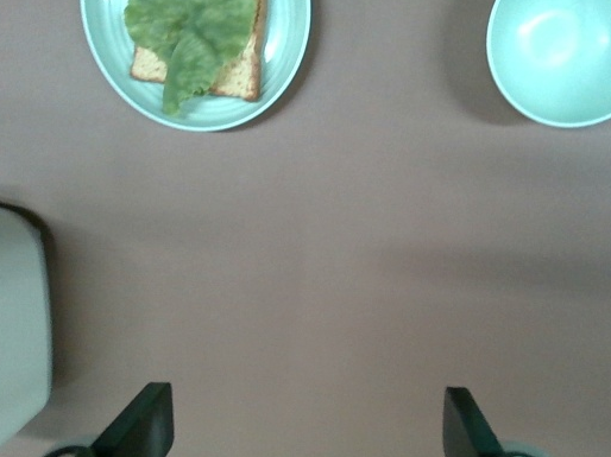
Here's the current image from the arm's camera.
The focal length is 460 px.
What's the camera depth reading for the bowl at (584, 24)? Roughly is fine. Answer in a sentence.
In camera coordinates, the bowl at (584, 24) has a depth of 37 centimeters.
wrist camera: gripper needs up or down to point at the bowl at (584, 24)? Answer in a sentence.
In the gripper's camera frame, the direction toward the bowl at (584, 24) is up.
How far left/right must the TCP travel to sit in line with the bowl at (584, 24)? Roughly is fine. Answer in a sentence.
With respect to the gripper tips, the lateral displacement of the bowl at (584, 24) is 21 centimeters right.
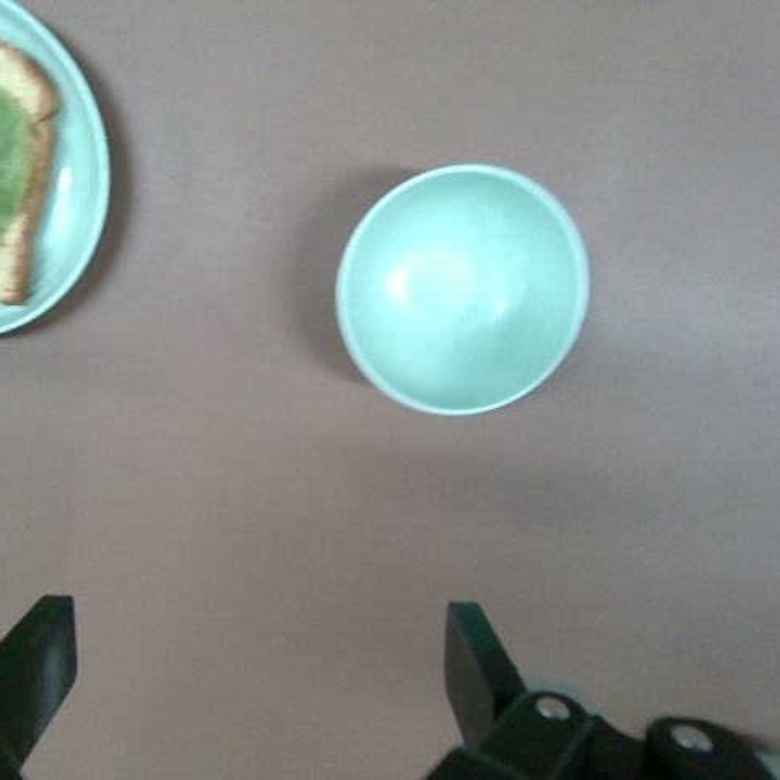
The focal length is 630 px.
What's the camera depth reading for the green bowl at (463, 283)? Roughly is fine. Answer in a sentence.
In camera coordinates, the green bowl at (463, 283) has a depth of 38 centimeters.
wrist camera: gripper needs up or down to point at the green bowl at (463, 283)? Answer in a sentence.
In the gripper's camera frame, the direction toward the green bowl at (463, 283) is up.
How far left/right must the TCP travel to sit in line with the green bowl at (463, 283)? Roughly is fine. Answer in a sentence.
With respect to the gripper tips, the lateral displacement of the green bowl at (463, 283) is 11 centimeters right.
